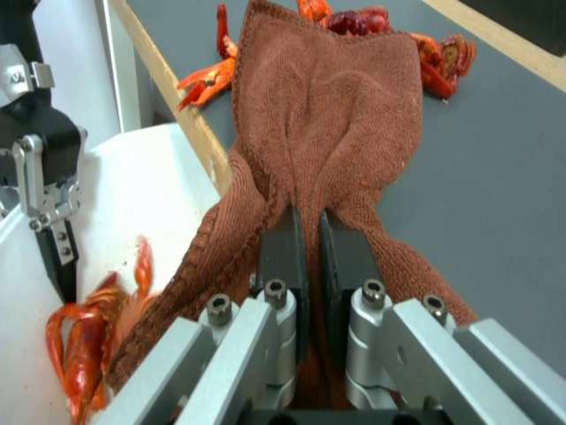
(1) How far from the camera would you say pixel x=55, y=118 is? Tell me briefly.
Solution: About 8.5 inches.
(2) Tell me which of pixel x=444, y=373 and pixel x=46, y=316 is more distant from the lens. Answer in a sentence.
Solution: Pixel x=46, y=316 is further.
(3) Determine the distance from pixel x=424, y=374 to pixel x=58, y=350. Tell me briefly.
Solution: About 11.1 inches, straight-line.
(4) Camera distance of pixel x=51, y=293? Answer in a sentence.
Solution: It's 9.4 inches away.
